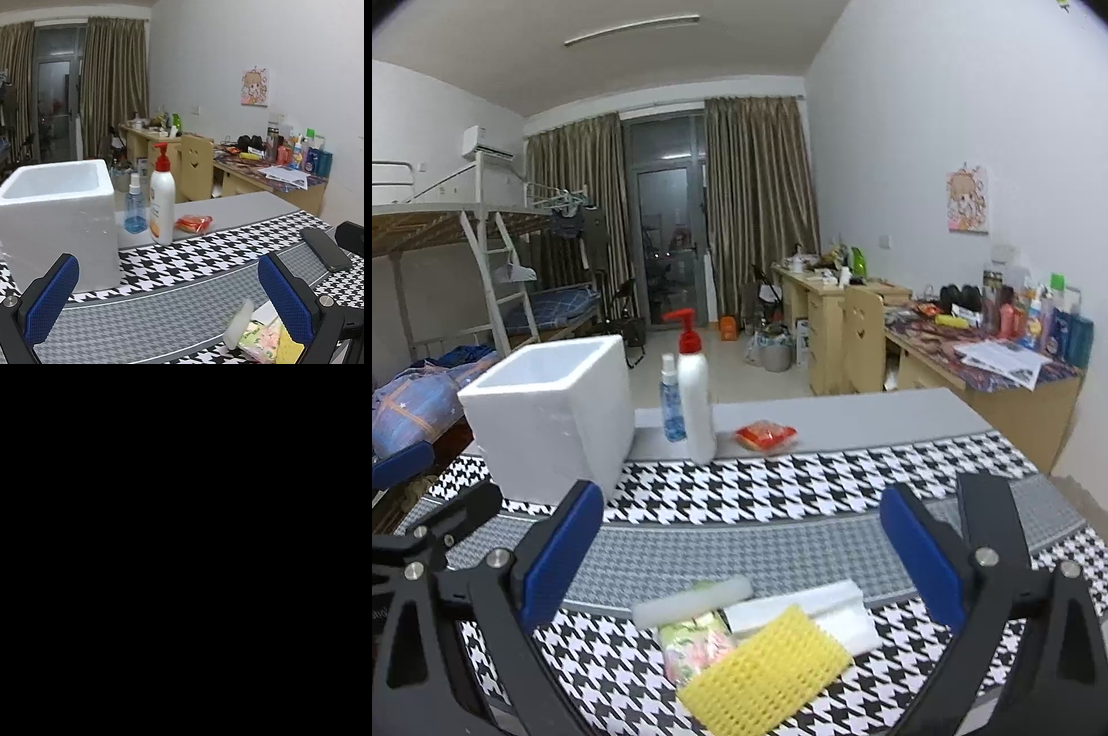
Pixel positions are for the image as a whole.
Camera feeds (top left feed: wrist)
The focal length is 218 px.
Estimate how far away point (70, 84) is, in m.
3.181
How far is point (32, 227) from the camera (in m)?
0.227
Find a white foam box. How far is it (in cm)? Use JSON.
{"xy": [57, 213], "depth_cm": 23.4}
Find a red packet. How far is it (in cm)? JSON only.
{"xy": [195, 222], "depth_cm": 47.2}
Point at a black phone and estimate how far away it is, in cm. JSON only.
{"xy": [324, 249], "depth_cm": 37.9}
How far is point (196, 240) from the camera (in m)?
0.445
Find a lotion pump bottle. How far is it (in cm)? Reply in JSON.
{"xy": [162, 196], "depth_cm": 38.7}
